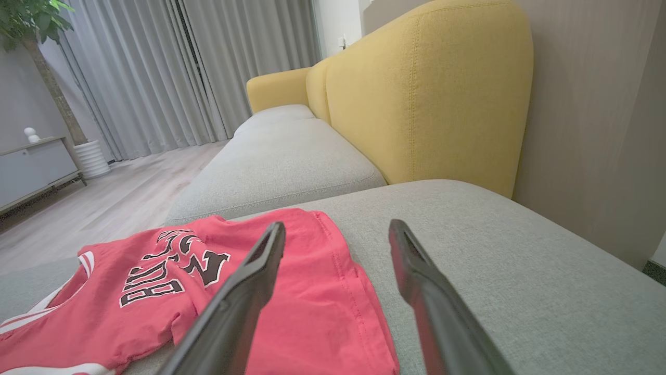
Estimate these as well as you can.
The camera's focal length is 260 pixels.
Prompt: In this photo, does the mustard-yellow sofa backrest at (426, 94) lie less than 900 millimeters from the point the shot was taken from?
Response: yes

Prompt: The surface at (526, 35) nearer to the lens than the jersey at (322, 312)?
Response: no

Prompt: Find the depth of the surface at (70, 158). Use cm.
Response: Roughly 228.4 centimeters.

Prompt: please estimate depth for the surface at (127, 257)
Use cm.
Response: I'd estimate 32.5 centimeters.

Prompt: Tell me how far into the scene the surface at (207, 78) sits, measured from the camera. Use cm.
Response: 313.5 centimeters from the camera.

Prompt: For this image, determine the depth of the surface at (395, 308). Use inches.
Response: I'd say 8.7 inches.

